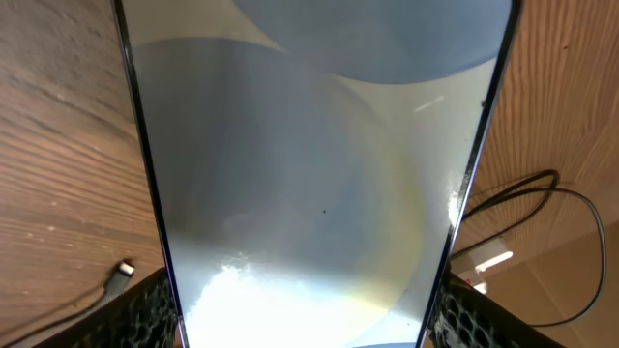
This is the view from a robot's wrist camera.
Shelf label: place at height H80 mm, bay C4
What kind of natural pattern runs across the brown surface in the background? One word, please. Woodgrain
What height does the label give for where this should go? H80 mm
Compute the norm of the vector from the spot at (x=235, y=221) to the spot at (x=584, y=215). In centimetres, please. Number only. 68.5
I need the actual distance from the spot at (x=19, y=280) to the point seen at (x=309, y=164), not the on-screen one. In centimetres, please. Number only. 21.6
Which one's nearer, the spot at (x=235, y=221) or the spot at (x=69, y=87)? spot at (x=235, y=221)
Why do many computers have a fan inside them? The fan moves air over the hot parts to keep them from overheating.
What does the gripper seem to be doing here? Holding a flat, glossy panel
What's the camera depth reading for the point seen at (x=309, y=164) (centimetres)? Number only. 7.3
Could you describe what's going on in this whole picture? A flat, glossy panel with dark edges and large grey rounded shapes fills the middle of the view, with dark textured gripper fingers on either side near the bottom. Behind it is a brown wooden surface with a cable ending in a metal plug on the left and a looping black cable on the right. Bright light reflects off the lower part of the panel.
